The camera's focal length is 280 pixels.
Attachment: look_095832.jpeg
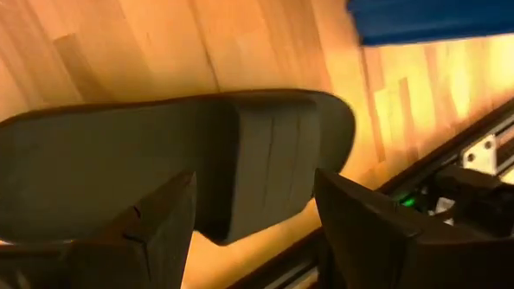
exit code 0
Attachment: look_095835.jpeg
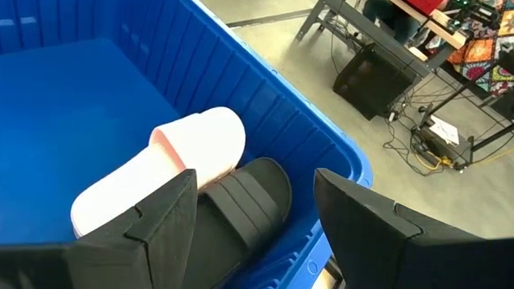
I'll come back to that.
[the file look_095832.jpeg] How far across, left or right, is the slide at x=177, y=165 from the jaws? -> 49 mm to the left
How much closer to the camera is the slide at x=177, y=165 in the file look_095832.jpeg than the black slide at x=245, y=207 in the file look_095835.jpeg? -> 150 mm
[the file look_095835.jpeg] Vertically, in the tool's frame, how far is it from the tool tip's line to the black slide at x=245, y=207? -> 144 mm down
